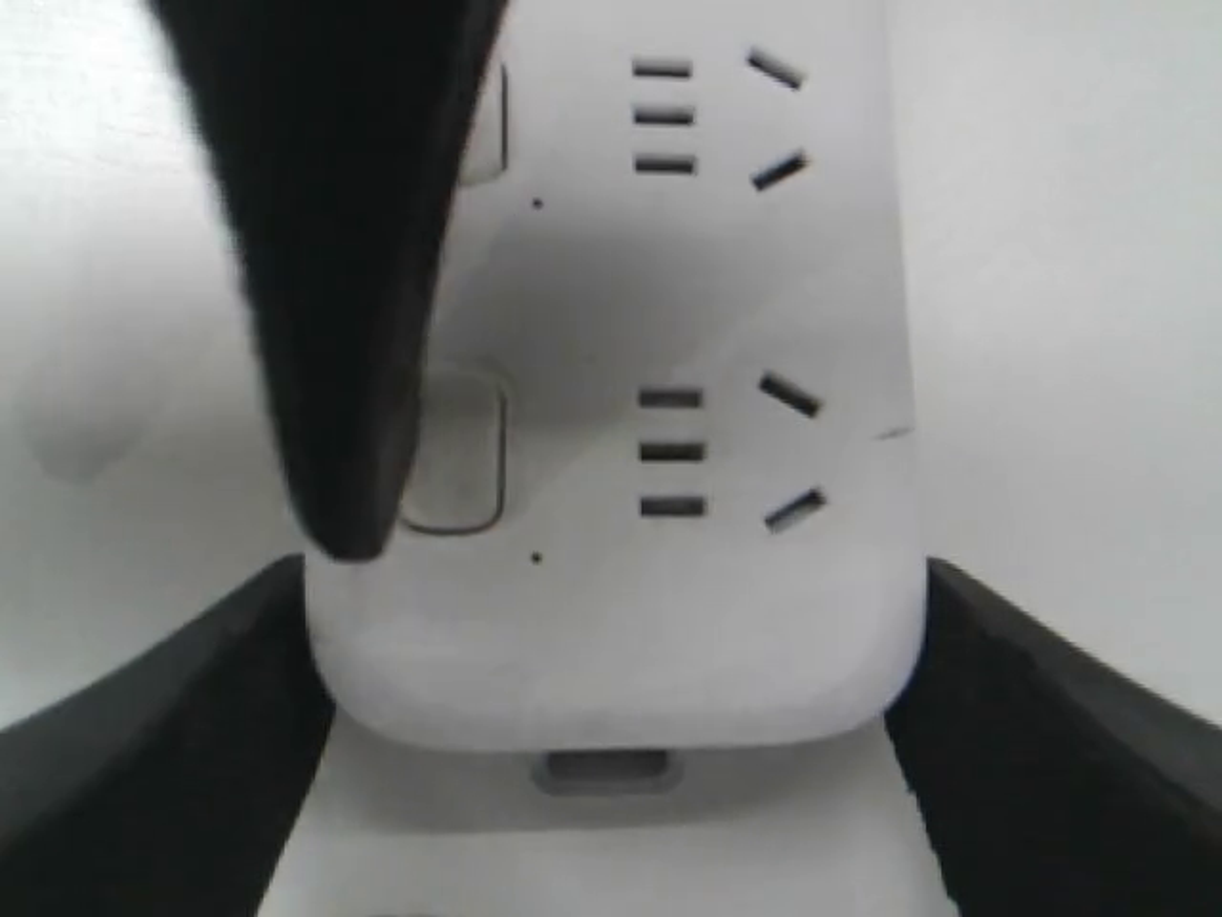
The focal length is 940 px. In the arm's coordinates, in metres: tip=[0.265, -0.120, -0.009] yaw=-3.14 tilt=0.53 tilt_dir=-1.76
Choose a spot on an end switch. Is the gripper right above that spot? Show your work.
End switch: pixel (468, 461)
Going straight down, the gripper lands at: (620, 666)
Error right in the image ≈ -0.020 m
Error up in the image ≈ 0.024 m
Image right, in the arm's axes = (cos(yaw), sin(yaw)) = (cos(-3.14), sin(-3.14)) = (-1.000, -0.002)
Image up, in the arm's axes = (-sin(yaw), cos(yaw)) = (0.002, -1.000)
Move = error right × image right + error up × image up = -0.020 × (-1.000, -0.002) + 0.024 × (0.002, -1.000) = (0.020, -0.024) m
New position = tip + move = (0.265, -0.120) + (0.020, -0.024) = (0.285, -0.144) m
Length of the move = √(0.020² + (-0.024)²) = 0.031 m
Lined up (within 0.02 m)? 0.031 ≥ 0.02, so no
